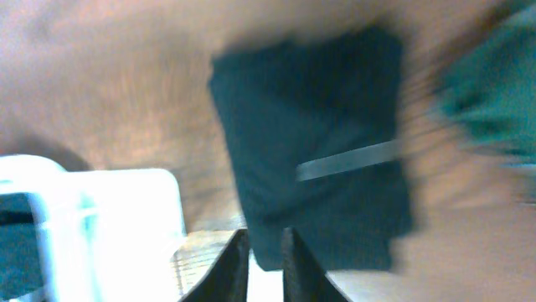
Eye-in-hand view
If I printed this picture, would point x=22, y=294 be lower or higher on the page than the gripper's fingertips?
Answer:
Point x=22, y=294 is lower in the picture.
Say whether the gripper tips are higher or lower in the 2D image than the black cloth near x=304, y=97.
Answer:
The gripper tips are lower in the 2D image.
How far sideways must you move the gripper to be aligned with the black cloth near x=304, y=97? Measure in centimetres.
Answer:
That's 3.2 cm to the right.
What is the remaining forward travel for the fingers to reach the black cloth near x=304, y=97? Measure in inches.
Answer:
Around 6.3 in to go.
